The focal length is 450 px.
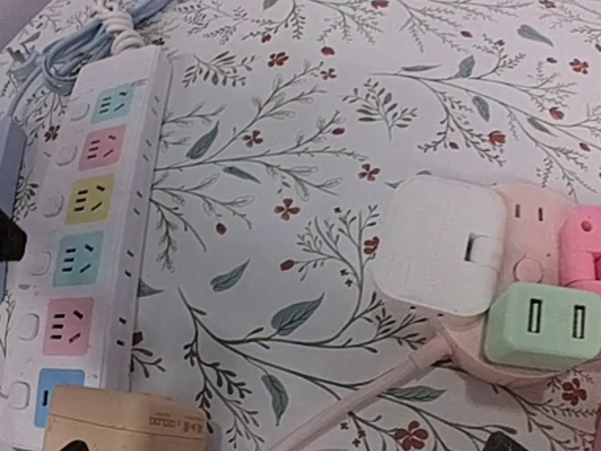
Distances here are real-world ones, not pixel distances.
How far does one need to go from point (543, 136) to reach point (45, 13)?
22.63 inches

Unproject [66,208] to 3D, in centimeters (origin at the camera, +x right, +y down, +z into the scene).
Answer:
(-15.2, -1.2, 26.4)

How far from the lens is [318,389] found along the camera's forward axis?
21.6 cm

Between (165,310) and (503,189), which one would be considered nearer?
(503,189)

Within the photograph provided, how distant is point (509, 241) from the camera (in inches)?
8.01

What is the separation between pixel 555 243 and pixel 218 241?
18.9 cm

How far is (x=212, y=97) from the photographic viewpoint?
1.068 ft

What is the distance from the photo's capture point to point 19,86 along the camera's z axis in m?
0.403

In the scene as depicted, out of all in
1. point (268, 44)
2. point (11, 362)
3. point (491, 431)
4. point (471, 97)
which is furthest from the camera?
point (268, 44)

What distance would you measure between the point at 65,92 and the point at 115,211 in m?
0.193

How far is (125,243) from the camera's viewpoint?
252mm

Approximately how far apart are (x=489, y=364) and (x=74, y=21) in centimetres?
52.5

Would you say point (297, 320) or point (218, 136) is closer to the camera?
point (297, 320)

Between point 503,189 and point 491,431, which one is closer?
point 491,431

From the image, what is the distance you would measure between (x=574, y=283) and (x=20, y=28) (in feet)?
2.263

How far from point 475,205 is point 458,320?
5.4 centimetres

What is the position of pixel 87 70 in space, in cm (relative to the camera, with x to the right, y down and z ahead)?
(-17.6, -13.1, 33.0)

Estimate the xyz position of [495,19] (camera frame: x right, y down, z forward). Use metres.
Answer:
(0.160, -0.169, 0.318)

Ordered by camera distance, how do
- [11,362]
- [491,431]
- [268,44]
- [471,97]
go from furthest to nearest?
[268,44] > [471,97] > [11,362] > [491,431]

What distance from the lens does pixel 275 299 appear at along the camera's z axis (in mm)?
243

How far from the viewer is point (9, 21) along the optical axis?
491 millimetres

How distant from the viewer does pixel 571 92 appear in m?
0.273

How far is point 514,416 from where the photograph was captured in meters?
0.191
